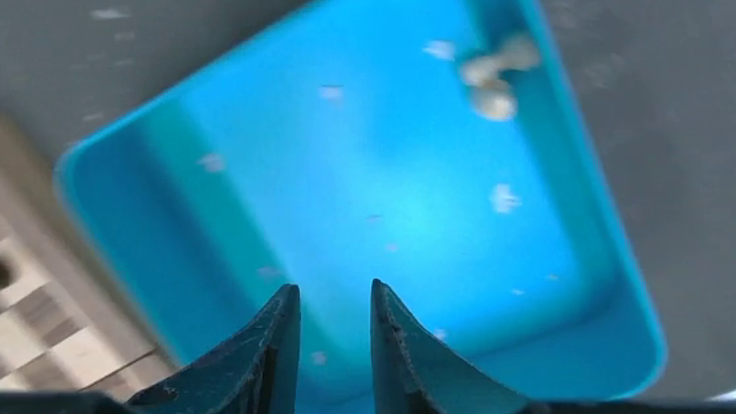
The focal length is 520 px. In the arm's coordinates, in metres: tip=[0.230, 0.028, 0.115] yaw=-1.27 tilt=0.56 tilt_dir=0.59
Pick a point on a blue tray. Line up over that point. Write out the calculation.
Blue tray: pixel (322, 163)
Where the gripper would land: (376, 194)
Error right in the picture ≈ -0.025 m
Error up in the picture ≈ 0.013 m
Picture right, in the arm's axes = (cos(yaw), sin(yaw)) = (cos(-1.27), sin(-1.27)) = (0.296, -0.955)
Picture up, in the arm's axes = (-sin(yaw), cos(yaw)) = (0.955, 0.296)
Move = error right × picture right + error up × picture up = -0.025 × (0.296, -0.955) + 0.013 × (0.955, 0.296) = (0.005, 0.028) m
Target = tip + move = (0.230, 0.028) + (0.005, 0.028) = (0.235, 0.056) m
Distance to move = √(0.005² + 0.028²) = 0.028 m
Lined up before the move (within 0.02 m)? 0.028 ≥ 0.02, so no
